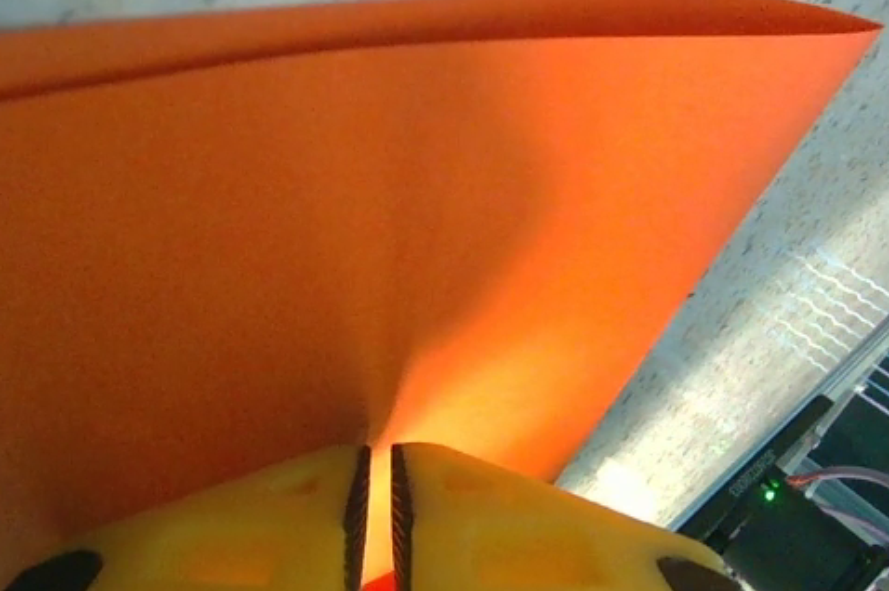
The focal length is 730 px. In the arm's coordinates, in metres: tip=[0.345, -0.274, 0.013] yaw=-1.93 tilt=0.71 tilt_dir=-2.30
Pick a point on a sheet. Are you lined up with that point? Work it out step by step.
Sheet: pixel (331, 231)
Going straight down, the gripper lands at: (368, 468)
Error right in the image: about -0.004 m
Error up in the image: about 0.044 m
Image right, in the arm's axes = (cos(yaw), sin(yaw)) = (cos(-1.93), sin(-1.93)) = (-0.352, -0.936)
Image up, in the arm's axes = (-sin(yaw), cos(yaw)) = (0.936, -0.352)
Move = error right * image right + error up * image up = -0.004 * (-0.352, -0.936) + 0.044 * (0.936, -0.352) = (0.043, -0.012) m
Goal = tip + move = (0.345, -0.274) + (0.043, -0.012) = (0.388, -0.286) m
Distance to move = sqrt(0.043^2 + (-0.012)^2) = 0.045 m
Lined up (within 0.02 m)? 0.045 >= 0.02, so no
